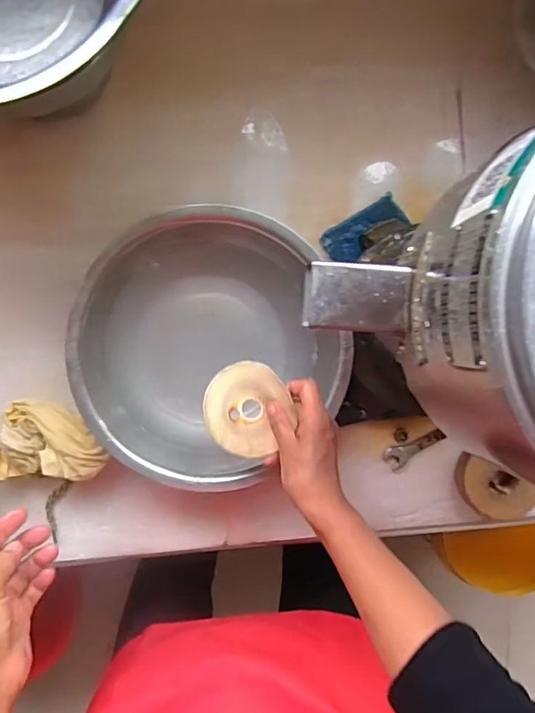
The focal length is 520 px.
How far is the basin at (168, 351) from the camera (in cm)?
62.3
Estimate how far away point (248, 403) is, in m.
0.53
